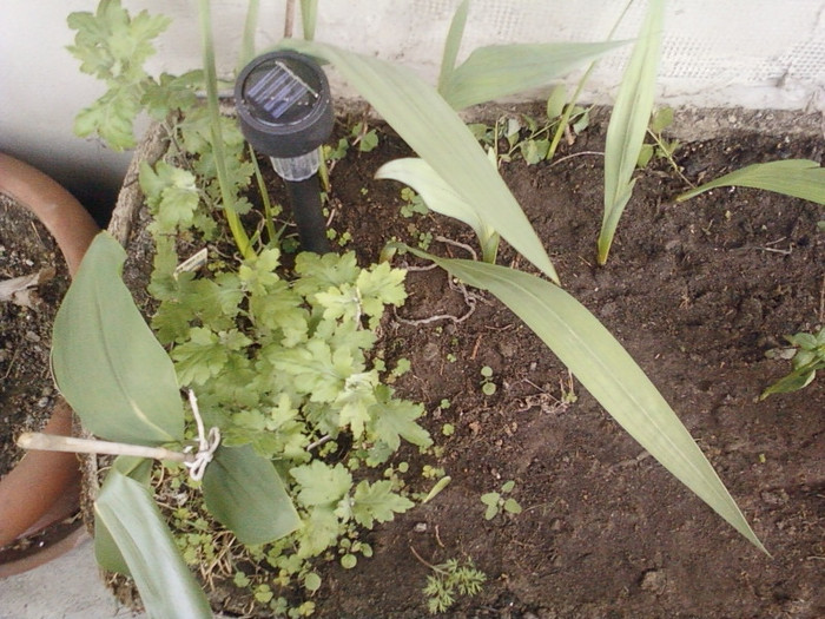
Prompt: What's the grasp width for the black plastic stake?
1) 10.9 cm 2) 5.8 cm 3) 38.2 cm 4) 20.4 cm
Response: 2

Prompt: Edge to edge, how wide is the green foliage cluster at <285, 374>?
1) 25.2 cm 2) 17.9 cm
Response: 2

Prompt: Which lies at a shorter distance from the camera: the green foliage cluster at <285, 374> or the thin dry stick at <93, 446>?
1) the green foliage cluster 2) the thin dry stick
Response: 2

Prompt: what length is the canna leaf at <602, 375>
1) 31.7 cm 2) 22.2 cm 3) 15.6 cm 4) 45.2 cm
Response: 1

Prompt: What's the camera depth reading for the black plastic stake?
1) 61.2 cm 2) 34.2 cm
Response: 1

